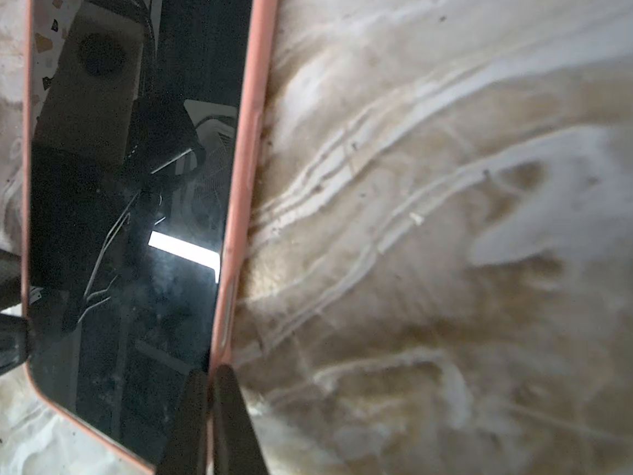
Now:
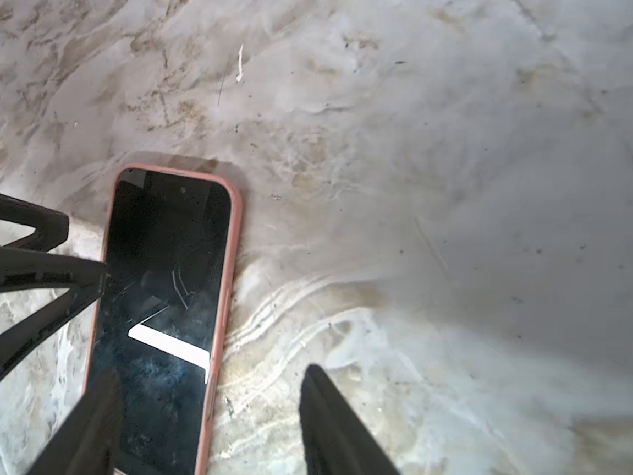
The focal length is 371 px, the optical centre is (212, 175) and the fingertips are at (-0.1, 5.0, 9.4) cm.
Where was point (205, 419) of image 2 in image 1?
[217, 353]
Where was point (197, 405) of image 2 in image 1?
[201, 330]
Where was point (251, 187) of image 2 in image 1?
out of view
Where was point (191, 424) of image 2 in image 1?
[192, 361]
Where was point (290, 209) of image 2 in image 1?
out of view
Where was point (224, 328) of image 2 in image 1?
[249, 197]
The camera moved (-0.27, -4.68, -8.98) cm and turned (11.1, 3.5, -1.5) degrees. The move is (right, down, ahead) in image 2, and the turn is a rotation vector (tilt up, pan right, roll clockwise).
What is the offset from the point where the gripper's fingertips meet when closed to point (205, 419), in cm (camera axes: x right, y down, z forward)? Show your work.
Same point in image 1: (217, 353)
Lens distortion: small, but non-square pixels can throw off triangulation
Depth by eye ≈ 17.8 cm
Right of the camera ≈ -0.3 cm
Down from the camera ≈ 11.0 cm
From the fingertips = (right, down, depth) - fingertips = (-0.3, 11.0, 17.8) - (-0.1, 5.0, 9.4) = (-0.2, 6.0, 8.4) cm
Would the fingertips close on that exact spot? no
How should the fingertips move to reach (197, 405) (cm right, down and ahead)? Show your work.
Same point in image 1: (201, 330)
Lens distortion: small
With the camera's turn undone = (201, 330) rotated by (-11.1, -3.5, 1.5) degrees = (170, 423)
Disparity in x = 170 - 197 = -27 px
Pixels from centre = 170 - 212 = -42 px
Depth = (focal length · move right - pixels from centre · move ahead) / disparity = (371 · (-0.27) - (-42) · (-8.98)) / (-27) = (-100.17 - 377.16) / (-27) = -477.33 / (-27) = 17.7 cm
Right of the camera ≈ -0.7 cm
Down from the camera ≈ 10.3 cm
From the fingertips = (right, down, depth) - fingertips = (-0.7, 10.3, 17.7) - (-0.1, 5.0, 9.4) = (-0.6, 5.3, 8.3) cm
Would the fingertips close on that exact spot? no
